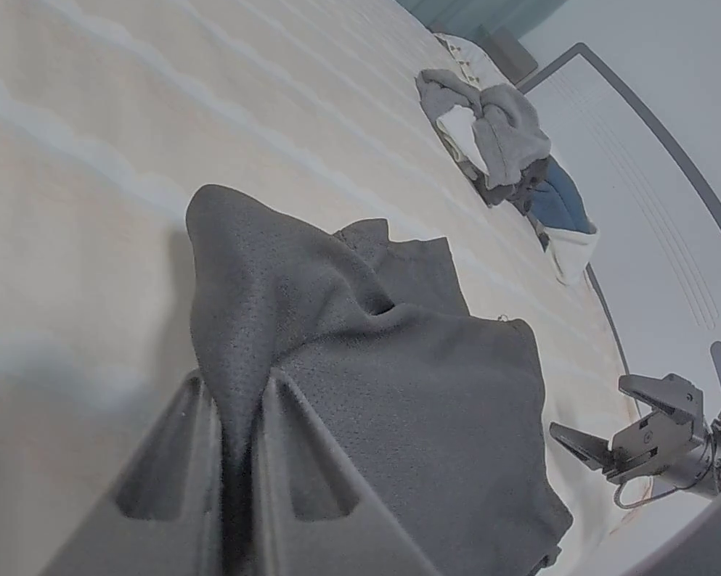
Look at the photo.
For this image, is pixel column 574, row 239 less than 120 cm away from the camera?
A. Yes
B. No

A. Yes

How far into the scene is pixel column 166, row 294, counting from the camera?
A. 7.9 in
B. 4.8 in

B. 4.8 in

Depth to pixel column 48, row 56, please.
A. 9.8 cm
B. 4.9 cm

A. 9.8 cm

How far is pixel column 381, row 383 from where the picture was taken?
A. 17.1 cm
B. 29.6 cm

A. 17.1 cm

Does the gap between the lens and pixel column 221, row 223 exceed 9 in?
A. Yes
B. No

B. No

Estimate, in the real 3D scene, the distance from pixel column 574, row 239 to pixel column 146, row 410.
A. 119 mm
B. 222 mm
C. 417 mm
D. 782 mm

D. 782 mm

